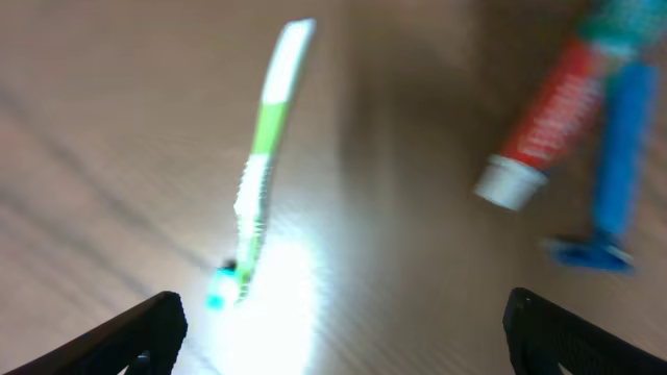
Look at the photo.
<question>Seen from the wrist camera, should the robot steer its gripper right or left to approach the toothpaste tube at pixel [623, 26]?
(A) right
(B) left</question>
<answer>A</answer>
<question>Taking leftward in the camera view as positive, is the sideways position of the toothpaste tube minus that of the gripper positive or negative?
(A) positive
(B) negative</question>
<answer>B</answer>
